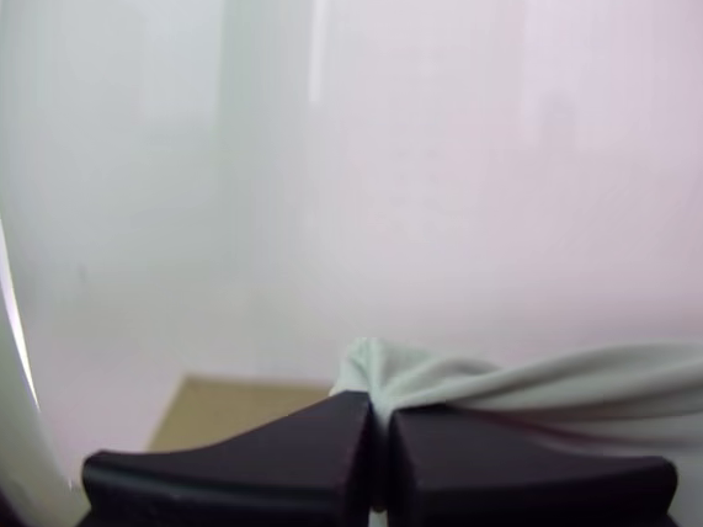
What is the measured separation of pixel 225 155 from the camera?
0.580m

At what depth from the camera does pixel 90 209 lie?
1.965 ft

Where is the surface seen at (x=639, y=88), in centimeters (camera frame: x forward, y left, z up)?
(54.2, -46.9, 29.9)

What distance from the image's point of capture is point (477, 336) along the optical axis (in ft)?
2.201

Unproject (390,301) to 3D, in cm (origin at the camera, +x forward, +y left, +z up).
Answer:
(65.0, -6.0, -5.8)

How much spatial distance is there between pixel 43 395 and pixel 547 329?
1.028 meters

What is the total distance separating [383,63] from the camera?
0.542m

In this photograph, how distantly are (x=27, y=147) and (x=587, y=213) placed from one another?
37.65 inches

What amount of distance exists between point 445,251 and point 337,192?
0.182 m

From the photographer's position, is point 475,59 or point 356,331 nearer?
point 475,59

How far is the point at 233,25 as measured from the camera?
51.9 centimetres

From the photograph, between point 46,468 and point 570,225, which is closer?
point 570,225

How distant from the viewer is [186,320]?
65.8 centimetres

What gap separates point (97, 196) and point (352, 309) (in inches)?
17.84

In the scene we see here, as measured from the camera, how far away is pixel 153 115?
0.557 meters

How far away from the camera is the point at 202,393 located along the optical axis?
2.037 feet

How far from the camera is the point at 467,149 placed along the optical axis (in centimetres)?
58.2

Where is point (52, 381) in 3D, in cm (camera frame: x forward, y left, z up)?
(70.3, 63.0, -23.5)

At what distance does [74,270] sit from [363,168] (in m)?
0.522

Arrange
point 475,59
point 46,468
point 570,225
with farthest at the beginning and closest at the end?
point 46,468
point 570,225
point 475,59

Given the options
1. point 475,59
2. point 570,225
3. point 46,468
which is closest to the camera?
point 475,59

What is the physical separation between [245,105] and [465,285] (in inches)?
16.70

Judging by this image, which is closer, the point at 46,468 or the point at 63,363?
the point at 63,363
